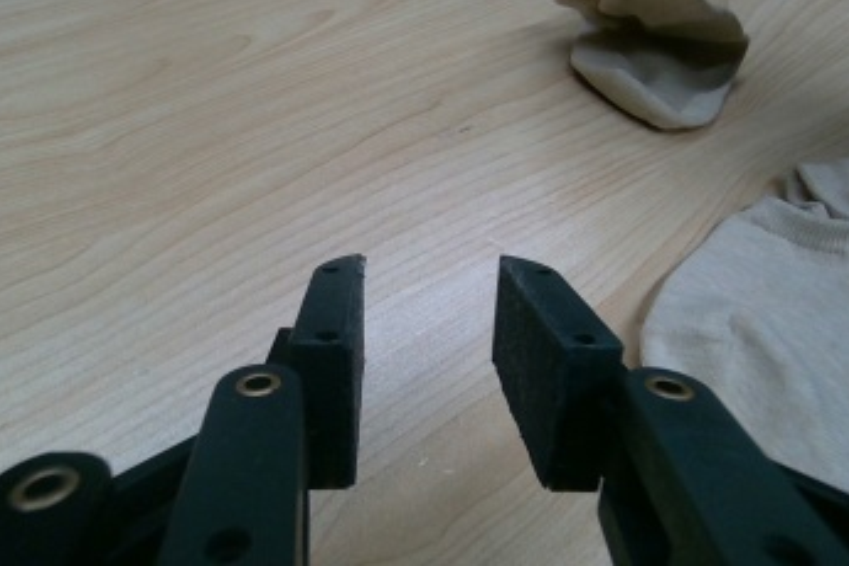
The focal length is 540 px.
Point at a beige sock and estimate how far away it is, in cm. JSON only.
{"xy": [660, 45], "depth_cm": 26.6}
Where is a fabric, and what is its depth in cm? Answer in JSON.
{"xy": [771, 323], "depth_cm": 18.0}
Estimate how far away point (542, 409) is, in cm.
8.1
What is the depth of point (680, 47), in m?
0.265
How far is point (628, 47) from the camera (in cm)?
26.5
